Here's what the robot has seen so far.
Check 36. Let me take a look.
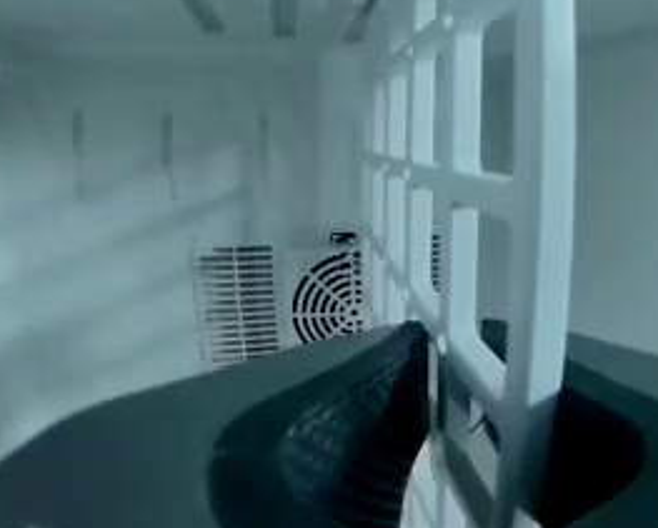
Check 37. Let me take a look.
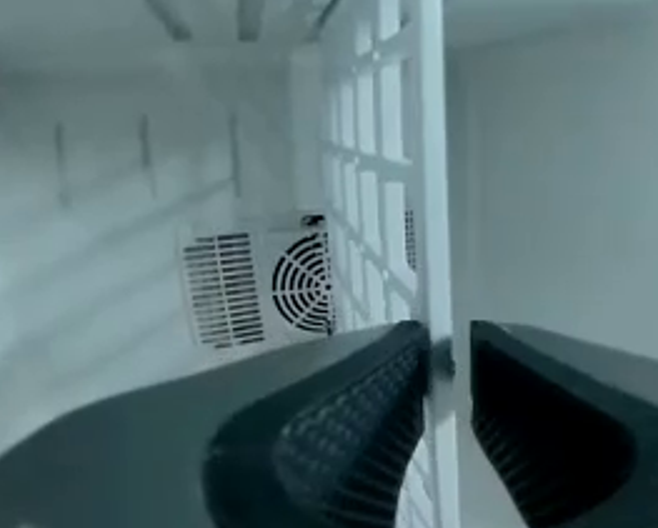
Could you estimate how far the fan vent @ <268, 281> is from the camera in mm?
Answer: 293 millimeters
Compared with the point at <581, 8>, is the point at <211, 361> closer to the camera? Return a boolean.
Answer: false
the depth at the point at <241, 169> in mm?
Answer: 254 millimeters
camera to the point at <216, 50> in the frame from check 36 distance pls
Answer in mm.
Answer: 212 millimeters
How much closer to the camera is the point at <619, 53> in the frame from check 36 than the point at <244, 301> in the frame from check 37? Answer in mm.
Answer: 172 millimeters
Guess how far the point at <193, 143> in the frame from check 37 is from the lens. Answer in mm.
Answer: 242 millimeters
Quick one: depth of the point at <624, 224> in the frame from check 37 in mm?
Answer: 158 millimeters
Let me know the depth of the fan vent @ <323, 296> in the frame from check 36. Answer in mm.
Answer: 266 millimeters
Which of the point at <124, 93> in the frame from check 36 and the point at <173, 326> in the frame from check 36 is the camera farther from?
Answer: the point at <173, 326> in the frame from check 36
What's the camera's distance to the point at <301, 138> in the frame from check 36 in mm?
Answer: 236 millimeters
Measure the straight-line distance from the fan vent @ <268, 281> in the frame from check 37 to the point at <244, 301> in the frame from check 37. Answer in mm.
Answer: 25 millimeters
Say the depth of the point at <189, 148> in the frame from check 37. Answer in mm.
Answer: 244 millimeters
